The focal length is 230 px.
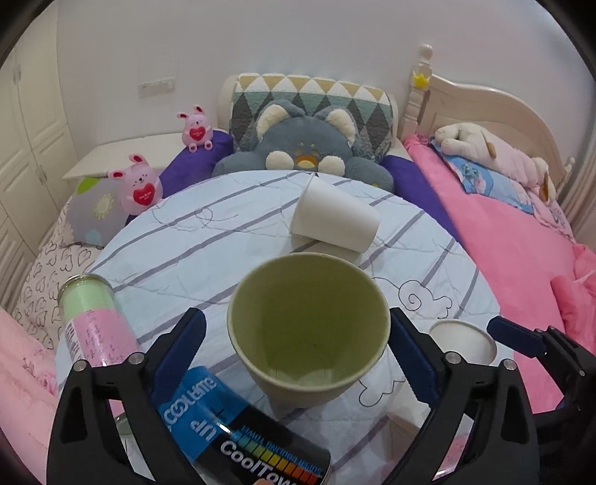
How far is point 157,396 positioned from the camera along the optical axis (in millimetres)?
58

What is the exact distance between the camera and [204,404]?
3.94 inches

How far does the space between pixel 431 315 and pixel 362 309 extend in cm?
13.9

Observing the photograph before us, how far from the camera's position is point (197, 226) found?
0.268 meters

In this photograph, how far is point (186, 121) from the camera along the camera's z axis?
0.647 m

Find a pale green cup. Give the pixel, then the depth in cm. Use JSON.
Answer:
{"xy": [307, 328], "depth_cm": 16.7}

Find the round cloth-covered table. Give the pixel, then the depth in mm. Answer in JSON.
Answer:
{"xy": [179, 257], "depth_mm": 235}

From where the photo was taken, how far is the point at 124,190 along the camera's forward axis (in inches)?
16.32

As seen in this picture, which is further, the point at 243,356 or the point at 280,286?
the point at 280,286

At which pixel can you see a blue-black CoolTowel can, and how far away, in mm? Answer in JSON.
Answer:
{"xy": [242, 429], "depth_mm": 95}

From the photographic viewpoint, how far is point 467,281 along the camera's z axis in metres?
0.238

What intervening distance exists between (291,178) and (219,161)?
0.468 m

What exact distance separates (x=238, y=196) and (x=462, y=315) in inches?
12.95

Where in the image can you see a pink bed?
[514, 238]

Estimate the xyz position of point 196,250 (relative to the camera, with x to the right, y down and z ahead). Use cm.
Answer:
(-10.9, 0.6, 24.3)

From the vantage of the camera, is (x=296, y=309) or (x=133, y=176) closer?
(x=296, y=309)

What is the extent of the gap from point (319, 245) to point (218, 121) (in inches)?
33.21

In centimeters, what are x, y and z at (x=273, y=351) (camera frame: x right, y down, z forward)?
(-1.5, 8.4, 16.9)

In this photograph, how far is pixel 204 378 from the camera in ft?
0.390

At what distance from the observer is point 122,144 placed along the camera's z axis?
1008 millimetres

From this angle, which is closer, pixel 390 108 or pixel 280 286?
pixel 280 286
